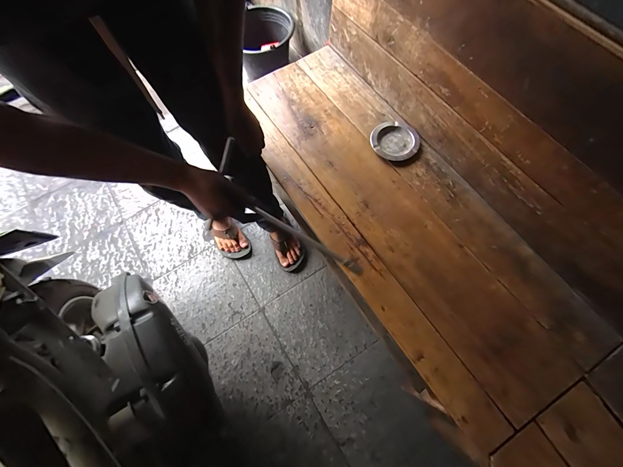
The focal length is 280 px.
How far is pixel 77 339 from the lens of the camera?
457 mm

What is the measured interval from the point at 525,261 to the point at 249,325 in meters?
0.782

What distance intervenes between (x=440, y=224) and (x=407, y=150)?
197mm

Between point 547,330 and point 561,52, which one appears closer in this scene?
point 561,52

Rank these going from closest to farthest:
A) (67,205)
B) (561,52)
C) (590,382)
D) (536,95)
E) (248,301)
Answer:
(561,52)
(536,95)
(590,382)
(248,301)
(67,205)

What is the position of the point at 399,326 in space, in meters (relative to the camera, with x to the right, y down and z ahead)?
(0.173, 0.184, 0.552)

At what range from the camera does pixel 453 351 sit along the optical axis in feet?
1.754

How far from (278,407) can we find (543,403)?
66.1 centimetres

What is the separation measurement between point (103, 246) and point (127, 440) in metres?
0.856

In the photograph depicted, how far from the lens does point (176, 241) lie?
104.5 cm

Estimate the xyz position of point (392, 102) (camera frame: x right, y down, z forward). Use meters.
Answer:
(0.211, -0.342, 0.732)

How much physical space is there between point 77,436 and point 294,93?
0.803 meters

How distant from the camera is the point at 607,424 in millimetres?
491

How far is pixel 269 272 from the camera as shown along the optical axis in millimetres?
988

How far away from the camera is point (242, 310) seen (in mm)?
952

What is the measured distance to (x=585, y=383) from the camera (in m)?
0.511

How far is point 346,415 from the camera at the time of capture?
0.827 meters

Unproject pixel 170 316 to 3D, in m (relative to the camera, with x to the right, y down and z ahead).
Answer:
(-0.299, 0.176, 0.591)

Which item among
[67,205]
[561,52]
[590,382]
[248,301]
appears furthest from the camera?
[67,205]

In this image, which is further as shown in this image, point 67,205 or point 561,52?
point 67,205

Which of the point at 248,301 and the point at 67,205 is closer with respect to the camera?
the point at 248,301

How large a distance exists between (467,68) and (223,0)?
442 millimetres

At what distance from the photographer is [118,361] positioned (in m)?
0.507
